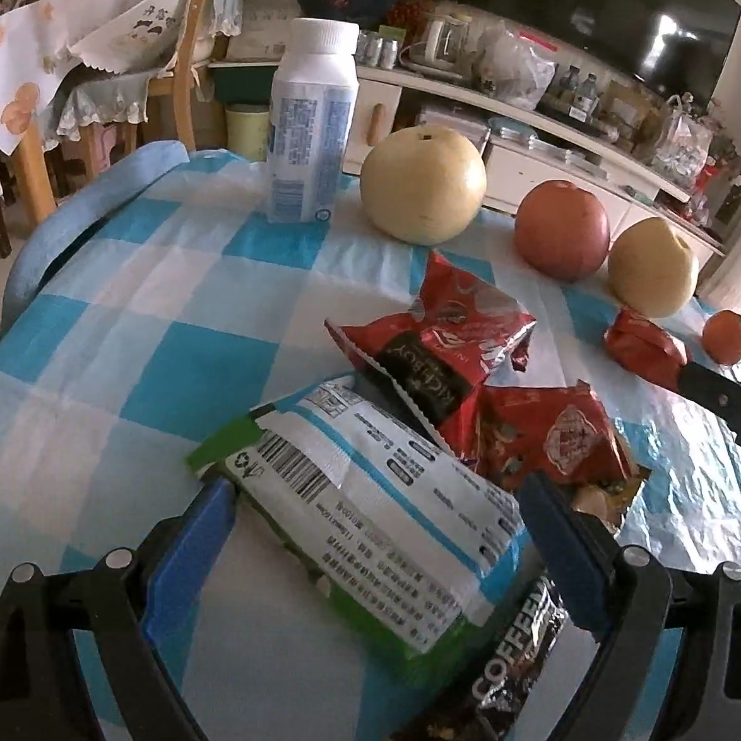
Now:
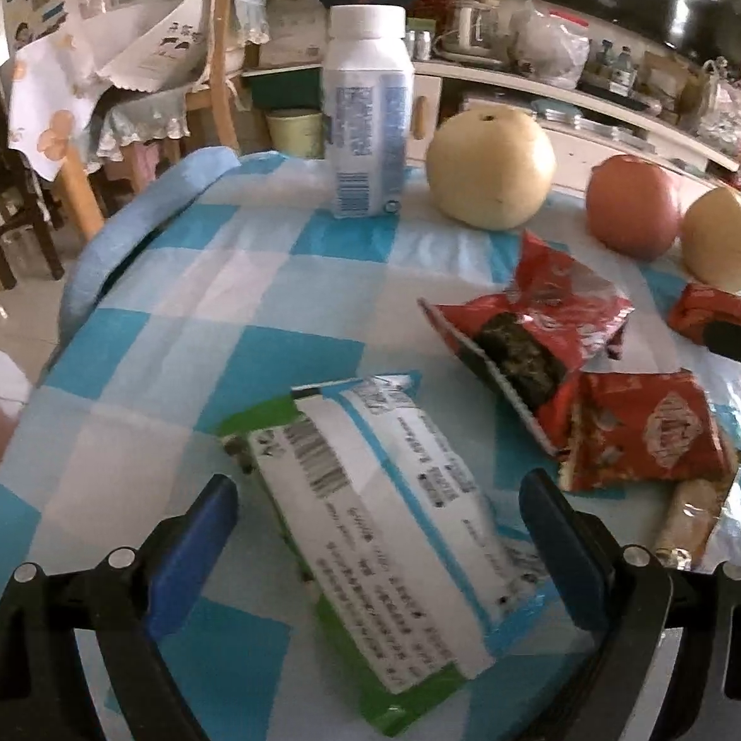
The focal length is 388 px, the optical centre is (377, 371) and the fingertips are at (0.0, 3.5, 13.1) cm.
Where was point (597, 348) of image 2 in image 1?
[499, 362]
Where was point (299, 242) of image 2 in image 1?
[232, 243]
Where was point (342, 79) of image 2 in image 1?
[289, 90]
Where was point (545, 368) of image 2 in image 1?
[446, 384]
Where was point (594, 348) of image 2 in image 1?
[496, 363]
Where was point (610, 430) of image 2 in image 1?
[509, 441]
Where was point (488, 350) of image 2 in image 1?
[390, 369]
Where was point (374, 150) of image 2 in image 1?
[311, 160]
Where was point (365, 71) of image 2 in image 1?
[312, 84]
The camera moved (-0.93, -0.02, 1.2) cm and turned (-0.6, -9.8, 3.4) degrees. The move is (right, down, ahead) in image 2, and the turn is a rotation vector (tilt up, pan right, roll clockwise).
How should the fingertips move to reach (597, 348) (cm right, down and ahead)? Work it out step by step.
Match in image 1: (499, 362)
Lens distortion: too large to triangulate
Depth ≈ 11.7 cm
Right of the camera ≈ 7.5 cm
Down from the camera ≈ -0.8 cm
Offset = (right, down, depth) − fingertips = (7.5, -0.8, 11.7) − (0.0, 3.5, 13.1) = (7.5, -4.3, -1.4) cm
Would the fingertips close on that exact spot? no
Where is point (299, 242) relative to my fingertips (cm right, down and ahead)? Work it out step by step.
Match in image 1: (232, 243)
Lens distortion: too large to triangulate
Depth ≈ 21.0 cm
Right of the camera ≈ -4.4 cm
Down from the camera ≈ -7.4 cm
Offset = (right, down, depth) − fingertips = (-4.4, -7.4, 21.0) − (0.0, 3.5, 13.1) = (-4.4, -10.9, 7.9) cm
Would the fingertips close on that exact spot? no
